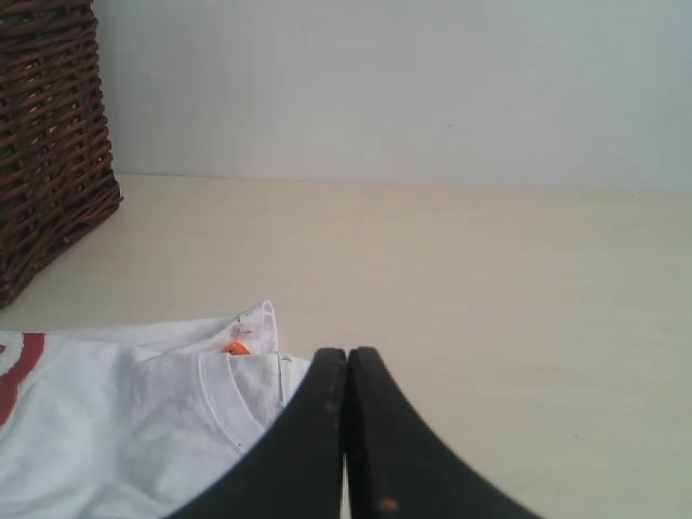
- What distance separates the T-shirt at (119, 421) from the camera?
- 33.7 centimeters
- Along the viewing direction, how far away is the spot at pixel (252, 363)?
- 38.4 centimeters
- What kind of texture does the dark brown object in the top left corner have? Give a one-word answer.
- Woven
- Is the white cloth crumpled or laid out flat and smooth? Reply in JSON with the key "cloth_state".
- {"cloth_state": "crumpled"}
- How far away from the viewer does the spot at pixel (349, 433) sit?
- 10.0 centimeters
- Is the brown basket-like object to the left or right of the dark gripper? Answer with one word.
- Left
